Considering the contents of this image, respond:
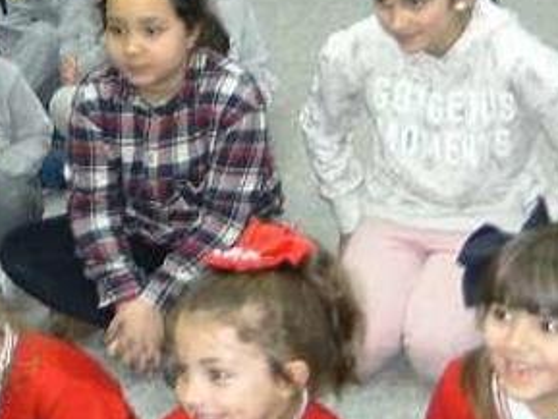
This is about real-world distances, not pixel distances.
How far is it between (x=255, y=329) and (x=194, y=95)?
3.09 feet

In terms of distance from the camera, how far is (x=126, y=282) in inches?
113

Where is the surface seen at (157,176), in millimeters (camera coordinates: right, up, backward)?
(-206, 56, -2893)

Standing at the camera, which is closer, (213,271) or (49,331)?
(213,271)

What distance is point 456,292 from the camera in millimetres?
2857

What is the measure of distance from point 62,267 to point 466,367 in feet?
3.58

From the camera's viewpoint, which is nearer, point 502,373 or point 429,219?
point 502,373

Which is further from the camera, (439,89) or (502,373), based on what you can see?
(439,89)

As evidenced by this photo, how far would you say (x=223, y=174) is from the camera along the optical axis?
9.38 ft

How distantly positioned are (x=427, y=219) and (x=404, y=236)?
0.16 feet

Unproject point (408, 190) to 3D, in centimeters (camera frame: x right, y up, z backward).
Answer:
(22, 3, -297)

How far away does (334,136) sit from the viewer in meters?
3.03

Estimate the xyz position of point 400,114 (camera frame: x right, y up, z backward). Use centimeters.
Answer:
(20, 16, -289)

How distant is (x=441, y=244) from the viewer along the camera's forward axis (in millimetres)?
2936

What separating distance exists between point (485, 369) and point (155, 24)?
3.03 ft

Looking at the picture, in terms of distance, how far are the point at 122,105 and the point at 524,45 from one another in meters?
0.66

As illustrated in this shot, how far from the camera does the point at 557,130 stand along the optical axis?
2797 mm

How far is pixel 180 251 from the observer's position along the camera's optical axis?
2.88 meters

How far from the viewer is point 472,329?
2.82 meters

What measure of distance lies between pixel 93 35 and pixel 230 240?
3.38ft

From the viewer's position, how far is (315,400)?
2067mm
